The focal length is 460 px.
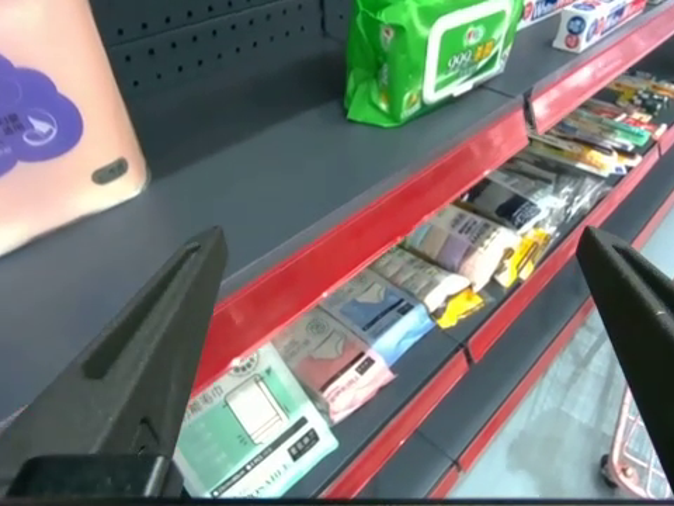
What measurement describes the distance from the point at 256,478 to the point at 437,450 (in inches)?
22.28

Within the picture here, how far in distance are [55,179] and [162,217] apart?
2.75 inches

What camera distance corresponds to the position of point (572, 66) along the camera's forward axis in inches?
19.82

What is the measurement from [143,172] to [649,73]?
1.59 metres

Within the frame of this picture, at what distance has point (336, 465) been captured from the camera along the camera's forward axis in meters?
0.61

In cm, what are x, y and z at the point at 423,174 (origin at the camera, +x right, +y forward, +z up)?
(7.1, 37.4, 6.4)

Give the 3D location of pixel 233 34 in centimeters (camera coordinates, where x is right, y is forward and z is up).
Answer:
(-12.1, 55.2, 25.7)

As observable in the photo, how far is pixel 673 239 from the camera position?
5.284 feet

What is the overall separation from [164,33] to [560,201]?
71.9cm

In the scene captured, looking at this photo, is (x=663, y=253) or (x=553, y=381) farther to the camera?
(x=663, y=253)

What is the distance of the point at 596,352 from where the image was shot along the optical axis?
125.0 cm

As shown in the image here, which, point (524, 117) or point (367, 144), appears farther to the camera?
point (524, 117)

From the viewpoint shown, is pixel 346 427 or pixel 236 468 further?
pixel 346 427

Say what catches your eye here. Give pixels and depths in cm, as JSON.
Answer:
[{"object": "shelf", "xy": [273, 169], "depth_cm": 38.2}]

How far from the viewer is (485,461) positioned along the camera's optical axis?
1073 millimetres

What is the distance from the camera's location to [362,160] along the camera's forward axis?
1.242 feet

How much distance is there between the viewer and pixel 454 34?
15.36 inches

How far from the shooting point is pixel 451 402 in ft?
3.48
